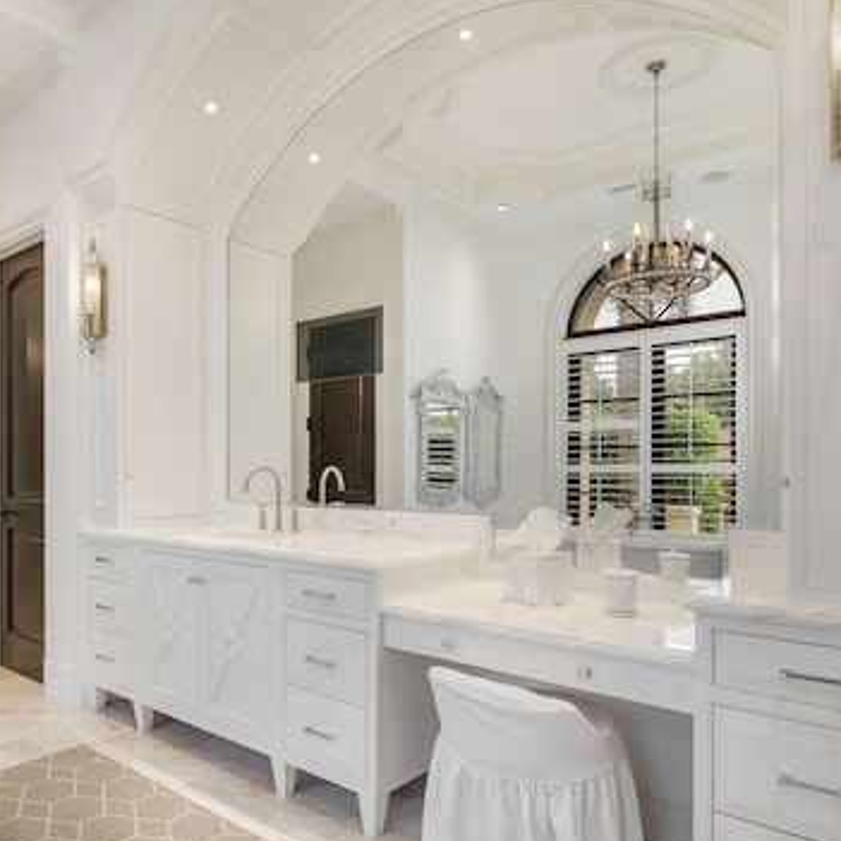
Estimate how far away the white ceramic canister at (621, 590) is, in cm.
209.4
